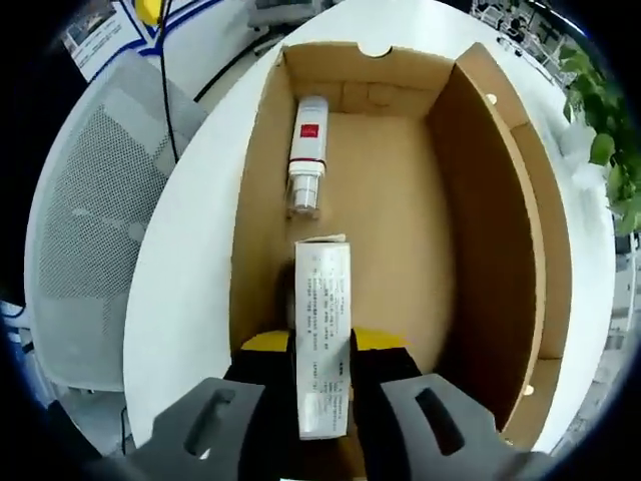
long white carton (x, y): [323, 341]
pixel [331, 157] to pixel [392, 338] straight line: 154 mm.
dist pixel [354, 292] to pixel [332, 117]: 169 mm.
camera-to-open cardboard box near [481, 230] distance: 124 mm.
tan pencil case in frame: Nope.
